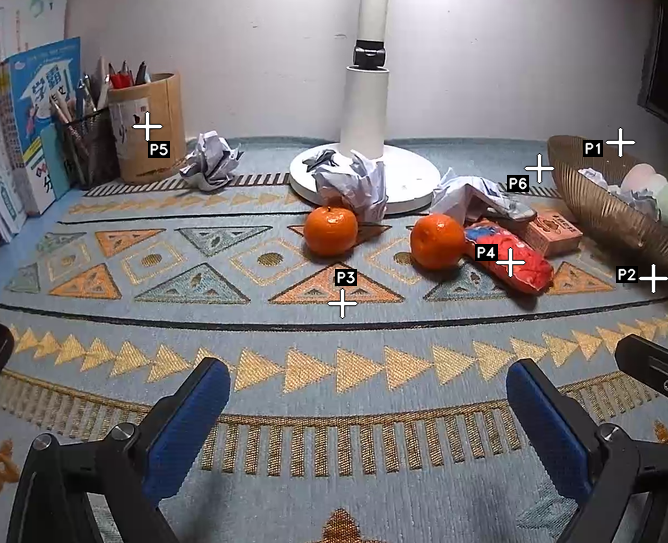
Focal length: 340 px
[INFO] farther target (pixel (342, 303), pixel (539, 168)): Pixel (539, 168)
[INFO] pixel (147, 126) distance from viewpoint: 0.31 metres
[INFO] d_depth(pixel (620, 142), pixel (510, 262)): 0.17 metres
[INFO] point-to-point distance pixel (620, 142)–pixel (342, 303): 0.56 metres
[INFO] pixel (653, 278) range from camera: 0.23 metres
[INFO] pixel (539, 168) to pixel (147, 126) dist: 0.51 metres
